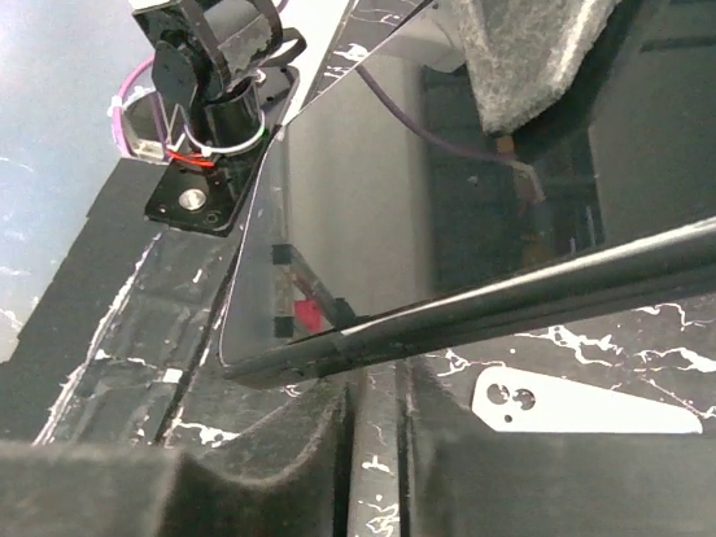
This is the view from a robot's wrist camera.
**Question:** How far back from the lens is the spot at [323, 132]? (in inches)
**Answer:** 5 inches

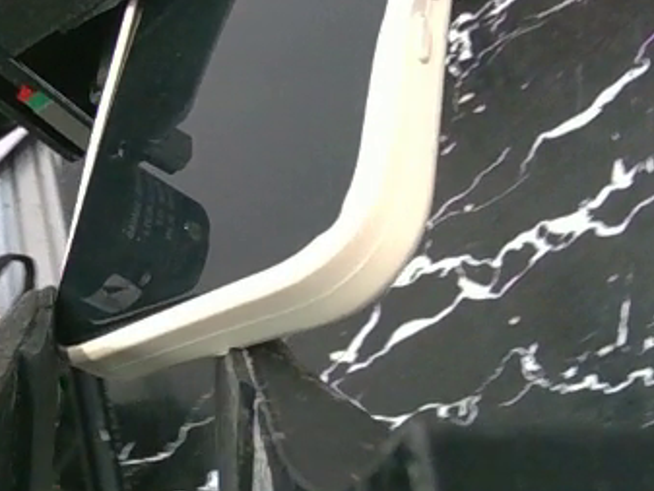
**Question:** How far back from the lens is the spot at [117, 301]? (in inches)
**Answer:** 5 inches

